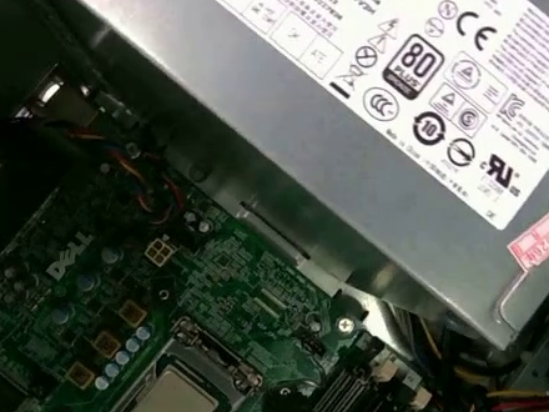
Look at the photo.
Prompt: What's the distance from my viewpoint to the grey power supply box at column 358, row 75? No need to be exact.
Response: The depth is 0.10 metres.

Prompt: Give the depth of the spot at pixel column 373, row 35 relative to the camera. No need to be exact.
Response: It's roughly 0.10 metres from the lens.

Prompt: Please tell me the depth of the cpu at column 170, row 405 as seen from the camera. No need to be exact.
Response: Looks like 0.23 metres.

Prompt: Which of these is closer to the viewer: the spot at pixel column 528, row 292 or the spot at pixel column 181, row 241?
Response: It's the spot at pixel column 528, row 292.

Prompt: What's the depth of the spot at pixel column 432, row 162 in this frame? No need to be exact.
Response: I'd estimate 0.10 metres.

